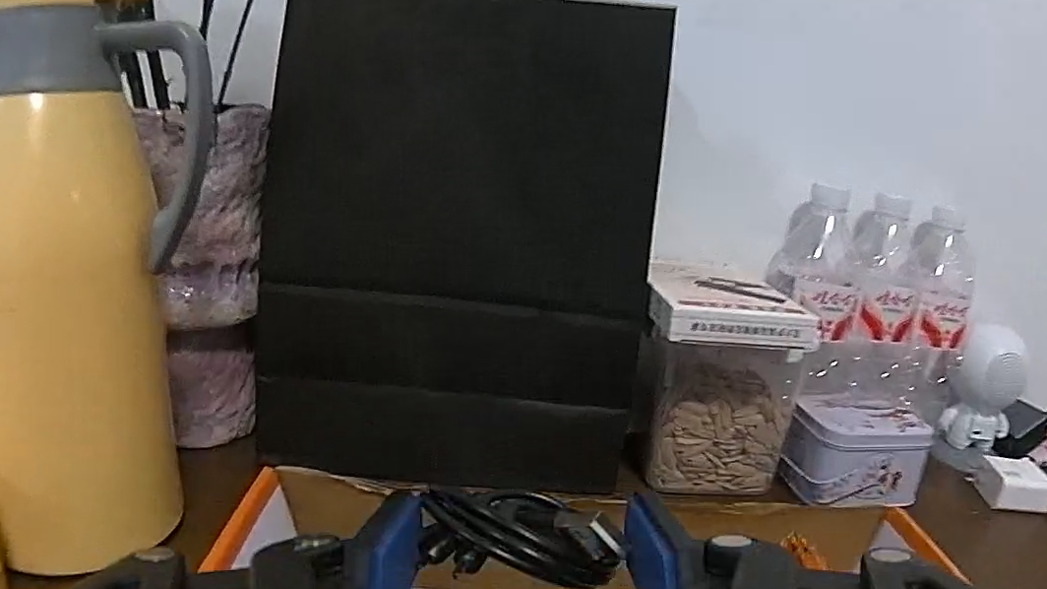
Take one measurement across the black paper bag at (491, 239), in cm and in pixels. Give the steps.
True size ≈ 25.2 cm
Opposite edges: (262, 217), (648, 255)
Apparent size = sqrt((648 - 262)^2 + (255 - 217)^2) = 388 px
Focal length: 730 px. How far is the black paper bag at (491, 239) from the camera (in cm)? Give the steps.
Depth = focal length * true size / apparent size = 730 * 25.2 / 388 = 47.4 cm
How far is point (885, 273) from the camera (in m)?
0.56
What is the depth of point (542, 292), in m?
0.47
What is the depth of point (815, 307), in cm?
54.5
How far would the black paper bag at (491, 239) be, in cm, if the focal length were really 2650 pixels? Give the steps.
Depth = focal length * true size / apparent size = 2650 * 25.2 / 388 = 172.1 cm
